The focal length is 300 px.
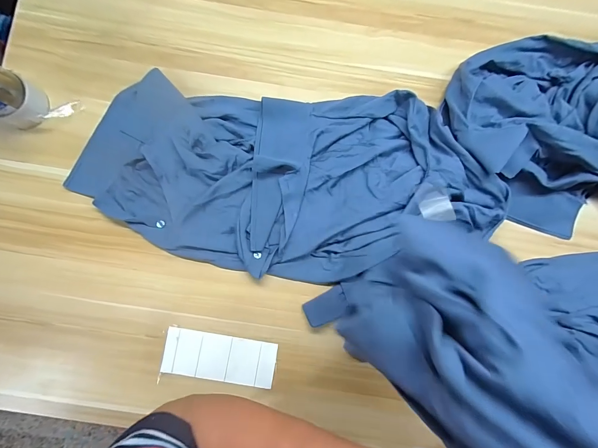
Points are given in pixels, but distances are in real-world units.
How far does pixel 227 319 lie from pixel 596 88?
0.701 meters

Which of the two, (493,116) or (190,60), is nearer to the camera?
(493,116)

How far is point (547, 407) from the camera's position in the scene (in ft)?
0.626

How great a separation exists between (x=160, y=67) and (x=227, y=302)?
43.7cm

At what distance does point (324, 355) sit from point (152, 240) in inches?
13.89

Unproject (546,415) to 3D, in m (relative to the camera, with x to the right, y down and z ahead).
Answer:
(0.155, 0.121, 0.190)

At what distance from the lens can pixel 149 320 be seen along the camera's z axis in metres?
0.507

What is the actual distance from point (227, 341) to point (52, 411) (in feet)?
1.052

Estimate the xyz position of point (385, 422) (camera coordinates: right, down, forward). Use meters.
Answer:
(0.130, 0.299, 0.454)

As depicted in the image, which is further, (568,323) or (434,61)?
(434,61)

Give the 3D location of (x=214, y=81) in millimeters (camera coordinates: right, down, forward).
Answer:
(-145, -247, 521)

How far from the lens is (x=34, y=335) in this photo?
1.765 feet

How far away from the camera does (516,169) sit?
0.496m

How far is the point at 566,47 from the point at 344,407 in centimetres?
71.3

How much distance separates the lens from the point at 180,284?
0.531 m

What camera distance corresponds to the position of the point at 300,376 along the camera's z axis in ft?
1.677

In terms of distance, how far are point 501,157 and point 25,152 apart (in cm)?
82.3

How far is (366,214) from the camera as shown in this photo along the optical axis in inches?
19.41

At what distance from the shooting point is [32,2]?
0.562 meters

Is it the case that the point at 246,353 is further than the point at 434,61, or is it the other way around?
the point at 434,61

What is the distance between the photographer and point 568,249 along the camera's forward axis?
0.527 metres
